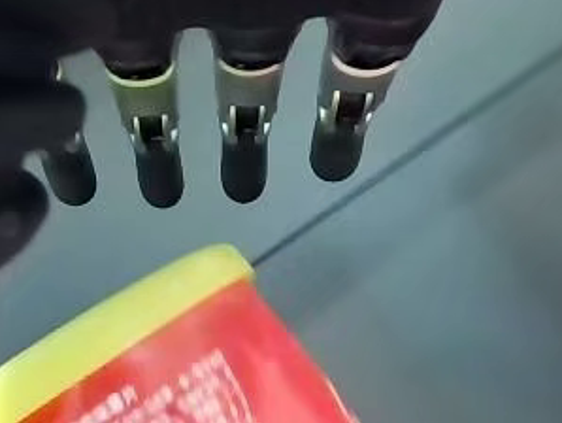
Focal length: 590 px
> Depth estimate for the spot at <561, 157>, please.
27.9 cm
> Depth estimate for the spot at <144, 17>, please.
8.0 cm
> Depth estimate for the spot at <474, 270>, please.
25.8 cm
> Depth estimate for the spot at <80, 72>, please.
25.5 cm
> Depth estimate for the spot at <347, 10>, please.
8.7 cm
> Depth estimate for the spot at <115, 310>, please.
10.0 cm
